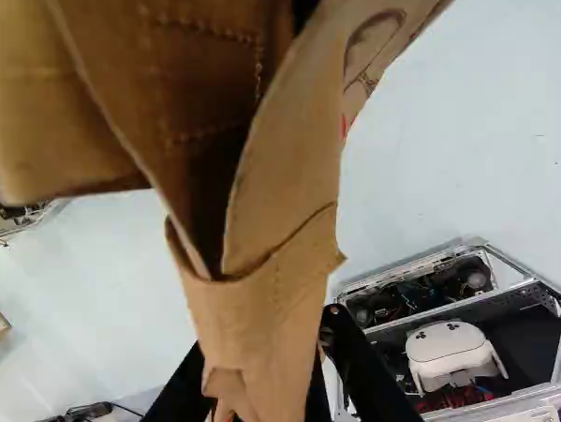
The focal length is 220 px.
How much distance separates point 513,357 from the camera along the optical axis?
1.424 feet

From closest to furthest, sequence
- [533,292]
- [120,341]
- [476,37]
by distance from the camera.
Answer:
[533,292] < [476,37] < [120,341]

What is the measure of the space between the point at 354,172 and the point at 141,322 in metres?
1.327

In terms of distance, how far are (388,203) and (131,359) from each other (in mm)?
1646

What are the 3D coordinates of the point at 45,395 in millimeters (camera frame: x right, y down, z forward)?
(-1797, 1406, 1627)

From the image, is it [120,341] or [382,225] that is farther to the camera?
[120,341]

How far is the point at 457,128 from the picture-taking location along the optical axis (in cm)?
72.5

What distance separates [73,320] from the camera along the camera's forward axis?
1.321m

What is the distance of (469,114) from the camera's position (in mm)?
710

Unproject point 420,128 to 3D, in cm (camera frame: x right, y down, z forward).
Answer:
(47.3, -27.6, 74.7)

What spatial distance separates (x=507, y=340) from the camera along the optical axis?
471 mm

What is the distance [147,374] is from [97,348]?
0.349 meters

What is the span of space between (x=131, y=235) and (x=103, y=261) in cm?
25.1

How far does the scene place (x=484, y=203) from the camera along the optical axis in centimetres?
76.3

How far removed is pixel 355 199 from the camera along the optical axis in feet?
2.773

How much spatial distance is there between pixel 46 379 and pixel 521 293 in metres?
2.714

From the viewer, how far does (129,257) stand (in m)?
1.109

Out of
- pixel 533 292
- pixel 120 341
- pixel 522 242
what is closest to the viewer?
pixel 533 292

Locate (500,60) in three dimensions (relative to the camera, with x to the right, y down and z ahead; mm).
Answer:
(674, -461, 658)

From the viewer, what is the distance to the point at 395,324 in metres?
0.590

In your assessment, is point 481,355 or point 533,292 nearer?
point 481,355

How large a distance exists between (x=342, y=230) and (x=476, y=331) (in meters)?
0.491

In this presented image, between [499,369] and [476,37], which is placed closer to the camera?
[499,369]
